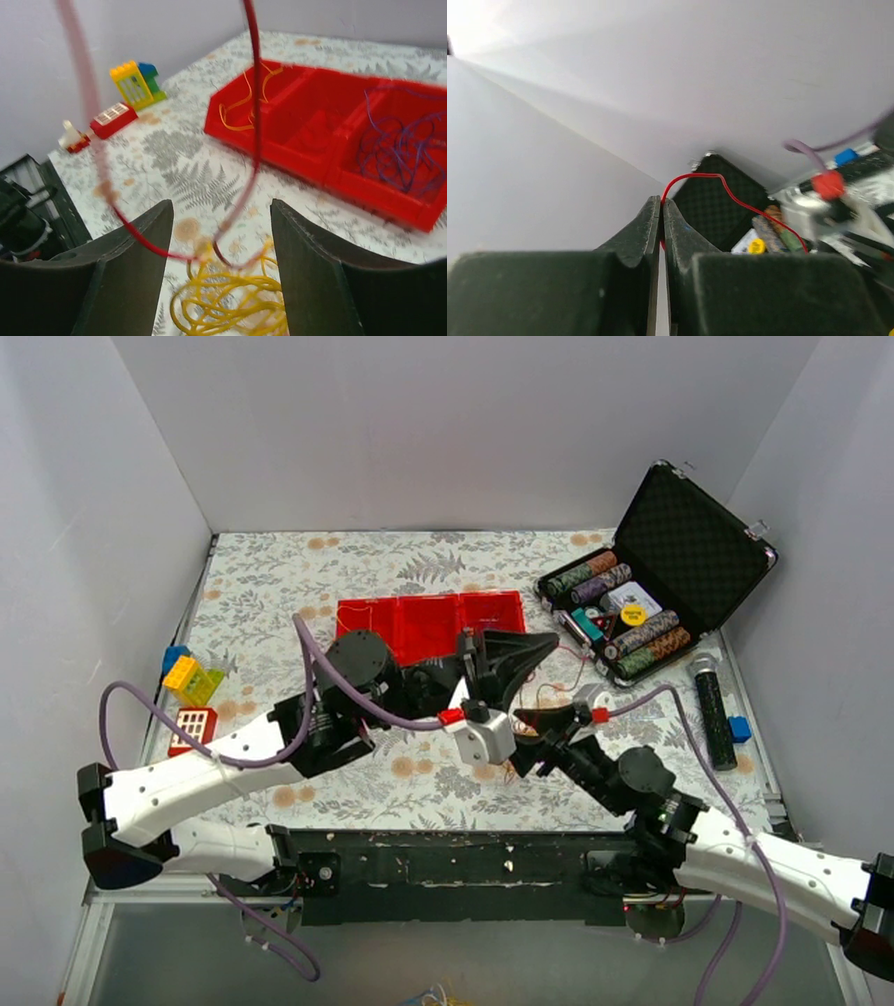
Operator: what is distance between the red tray located at (300, 164) and pixel (48, 23)
Tell me briefly.
Robot: Somewhere around 629 millimetres.
Operator: Estimate the distance from the camera to pixel (48, 23). Tell me briefly.
Robot: Depth: 599 millimetres.
Operator: Is pixel (115, 79) further back in the scene than the red tray located at (300, 164)? Write 1 for yes and 0 for no.
Robot: 1
Operator: How far is pixel (216, 262) located from pixel (100, 196)? Answer in a sentence.
Robot: They're about 272 millimetres apart.
